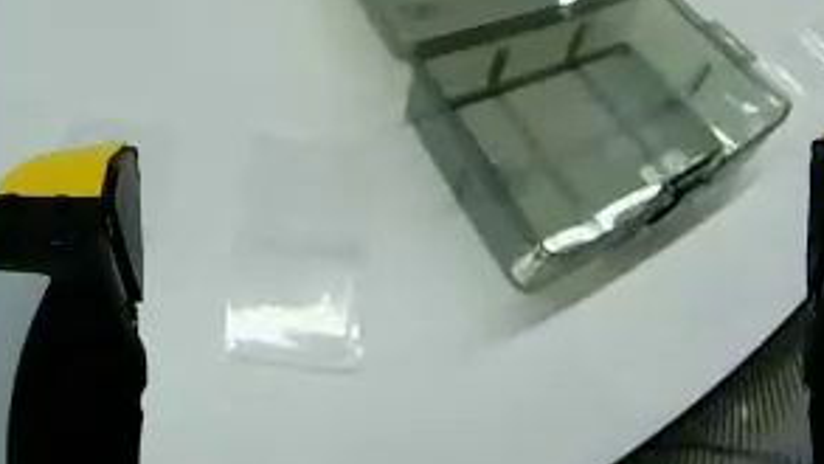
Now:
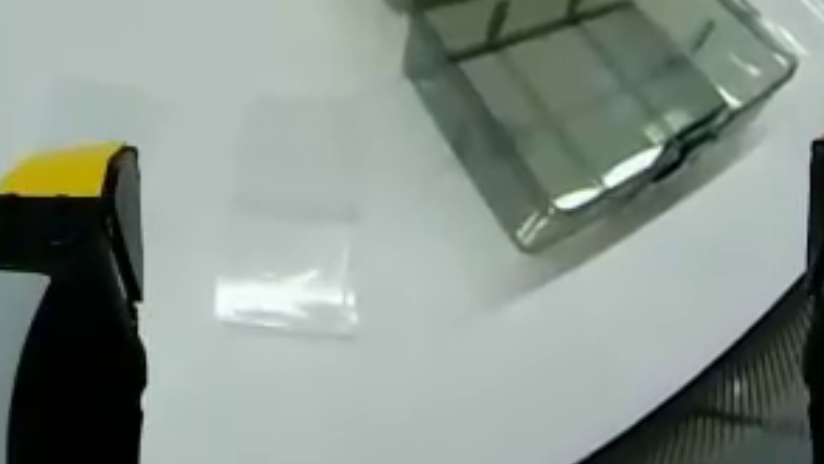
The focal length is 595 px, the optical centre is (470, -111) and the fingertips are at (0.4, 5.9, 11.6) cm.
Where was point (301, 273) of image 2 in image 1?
[306, 306]
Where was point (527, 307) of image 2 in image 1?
[524, 343]
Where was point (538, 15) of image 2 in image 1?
[537, 60]
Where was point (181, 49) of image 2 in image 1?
[187, 88]
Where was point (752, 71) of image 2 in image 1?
[748, 110]
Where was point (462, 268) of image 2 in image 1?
[461, 306]
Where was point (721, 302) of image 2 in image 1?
[715, 335]
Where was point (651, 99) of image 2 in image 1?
[647, 141]
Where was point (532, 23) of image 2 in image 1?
[532, 69]
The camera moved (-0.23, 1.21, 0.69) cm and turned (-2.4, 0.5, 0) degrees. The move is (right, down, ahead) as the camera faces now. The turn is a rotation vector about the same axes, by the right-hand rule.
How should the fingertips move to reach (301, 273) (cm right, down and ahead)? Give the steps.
Same point in image 1: (306, 306)
Lens distortion: too large to triangulate
Estimated depth ≈ 17.5 cm
Right of the camera ≈ -6.1 cm
Down from the camera ≈ 13.8 cm
From the fingertips = (right, down, depth) - fingertips = (-6.1, 13.8, 17.5) - (0.4, 5.9, 11.6) = (-6.5, 7.9, 5.9) cm
Between the fingers? no
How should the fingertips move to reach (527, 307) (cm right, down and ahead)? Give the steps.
Same point in image 1: (524, 343)
Lens distortion: too large to triangulate
Estimated depth ≈ 18.0 cm
Right of the camera ≈ 2.1 cm
Down from the camera ≈ 15.5 cm
From the fingertips = (right, down, depth) - fingertips = (2.1, 15.5, 18.0) - (0.4, 5.9, 11.6) = (1.7, 9.6, 6.4) cm
Between the fingers? no
